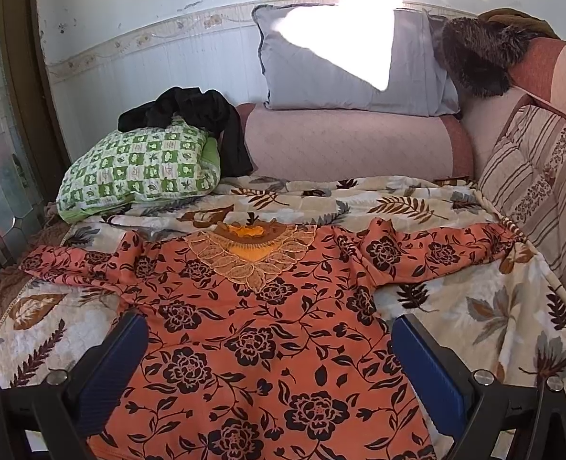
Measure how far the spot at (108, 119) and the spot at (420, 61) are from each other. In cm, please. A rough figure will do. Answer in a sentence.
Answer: The distance separating the spot at (108, 119) and the spot at (420, 61) is roughly 128 centimetres.
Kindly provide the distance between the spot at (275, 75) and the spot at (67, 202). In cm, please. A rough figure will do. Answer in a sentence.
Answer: The spot at (67, 202) lies at a distance from the spot at (275, 75) of about 74 centimetres.
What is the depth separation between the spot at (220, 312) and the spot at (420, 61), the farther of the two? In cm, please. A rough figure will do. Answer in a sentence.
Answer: Relative to the camera, the spot at (420, 61) is deeper than the spot at (220, 312) by 29 centimetres.
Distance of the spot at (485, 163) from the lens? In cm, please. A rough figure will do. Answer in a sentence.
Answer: The distance from the camera to the spot at (485, 163) is 74 centimetres.
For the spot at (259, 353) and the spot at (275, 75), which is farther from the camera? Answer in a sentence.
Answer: Comparing the spot at (259, 353) with the spot at (275, 75), the object at greater depth is the spot at (275, 75).
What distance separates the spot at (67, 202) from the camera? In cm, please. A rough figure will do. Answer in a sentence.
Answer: The spot at (67, 202) lies at roughly 67 centimetres from the camera.
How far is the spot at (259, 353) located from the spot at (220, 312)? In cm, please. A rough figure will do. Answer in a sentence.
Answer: Going straight from the spot at (259, 353) to the spot at (220, 312) covers 11 centimetres.
